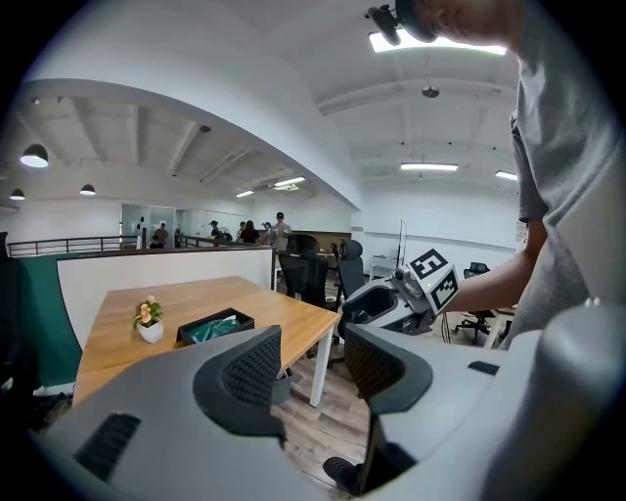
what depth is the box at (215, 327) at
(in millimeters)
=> 364
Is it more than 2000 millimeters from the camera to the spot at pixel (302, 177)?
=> Yes.
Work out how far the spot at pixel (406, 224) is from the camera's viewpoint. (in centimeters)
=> 379.8
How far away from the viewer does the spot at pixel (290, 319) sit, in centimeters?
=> 63.7
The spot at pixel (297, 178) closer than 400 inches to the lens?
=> Yes.
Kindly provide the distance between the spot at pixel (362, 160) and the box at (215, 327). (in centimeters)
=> 446.3
